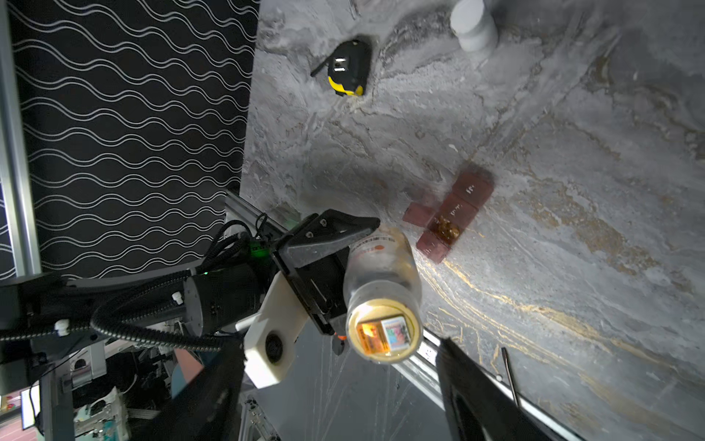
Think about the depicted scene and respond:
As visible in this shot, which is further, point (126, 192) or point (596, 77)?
point (126, 192)

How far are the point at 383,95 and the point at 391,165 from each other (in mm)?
102

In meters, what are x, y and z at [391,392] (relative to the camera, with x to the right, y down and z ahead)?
(0.085, 0.275, 0.407)

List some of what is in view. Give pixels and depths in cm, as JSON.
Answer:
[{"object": "containers", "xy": [454, 213], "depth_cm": 31.0}]

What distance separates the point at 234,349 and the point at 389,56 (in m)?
0.408

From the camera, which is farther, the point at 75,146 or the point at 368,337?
the point at 75,146

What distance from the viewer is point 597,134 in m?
0.240

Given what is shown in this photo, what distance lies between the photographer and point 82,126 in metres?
0.468

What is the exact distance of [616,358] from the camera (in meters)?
0.244

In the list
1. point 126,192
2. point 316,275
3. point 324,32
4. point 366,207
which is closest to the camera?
point 316,275

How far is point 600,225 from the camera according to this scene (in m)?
0.244

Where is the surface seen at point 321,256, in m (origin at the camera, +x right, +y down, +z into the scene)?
(-0.015, 0.032, 0.199)

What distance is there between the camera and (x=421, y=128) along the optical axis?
0.351 m

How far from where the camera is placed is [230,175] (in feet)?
2.375

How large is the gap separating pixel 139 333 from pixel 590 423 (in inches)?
17.47

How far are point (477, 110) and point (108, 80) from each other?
0.651m

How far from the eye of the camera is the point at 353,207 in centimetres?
43.9

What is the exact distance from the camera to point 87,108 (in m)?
0.465
